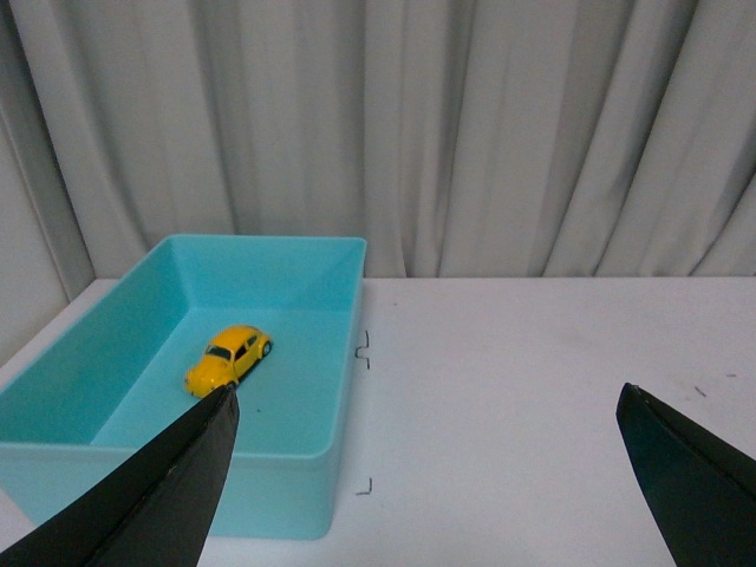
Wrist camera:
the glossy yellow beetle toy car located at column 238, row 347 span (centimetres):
8.7
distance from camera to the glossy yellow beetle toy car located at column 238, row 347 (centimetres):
45.7
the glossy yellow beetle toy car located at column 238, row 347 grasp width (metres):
0.046
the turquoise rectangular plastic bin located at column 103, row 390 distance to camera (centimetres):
42.4
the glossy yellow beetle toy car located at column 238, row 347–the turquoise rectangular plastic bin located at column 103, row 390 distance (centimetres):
12.3
